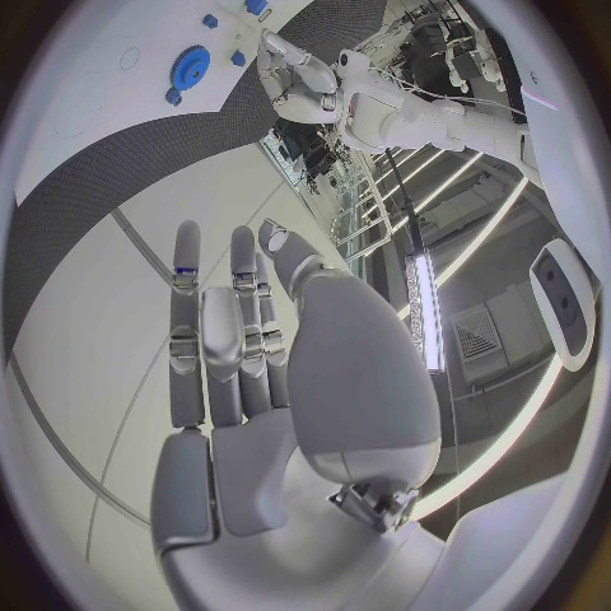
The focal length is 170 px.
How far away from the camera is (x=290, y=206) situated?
1337 millimetres

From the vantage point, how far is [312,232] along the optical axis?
1.445 meters

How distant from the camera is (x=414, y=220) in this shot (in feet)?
1.976

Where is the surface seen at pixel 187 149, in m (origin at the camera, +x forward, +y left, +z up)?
(0.272, 0.245, 0.275)

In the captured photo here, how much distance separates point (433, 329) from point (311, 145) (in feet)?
5.925

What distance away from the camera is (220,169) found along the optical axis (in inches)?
40.50

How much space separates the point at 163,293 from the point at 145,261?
20.7 centimetres

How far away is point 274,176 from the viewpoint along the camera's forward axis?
1.250 m

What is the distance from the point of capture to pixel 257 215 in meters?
1.190

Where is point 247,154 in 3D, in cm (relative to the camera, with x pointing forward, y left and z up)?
(112.6, 40.7, 95.4)

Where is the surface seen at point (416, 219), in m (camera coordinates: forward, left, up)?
(0.587, -0.489, 0.288)

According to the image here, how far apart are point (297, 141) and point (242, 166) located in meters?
0.827

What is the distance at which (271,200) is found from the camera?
124.4 cm

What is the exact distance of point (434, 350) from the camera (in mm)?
466

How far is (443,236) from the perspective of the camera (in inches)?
100.76
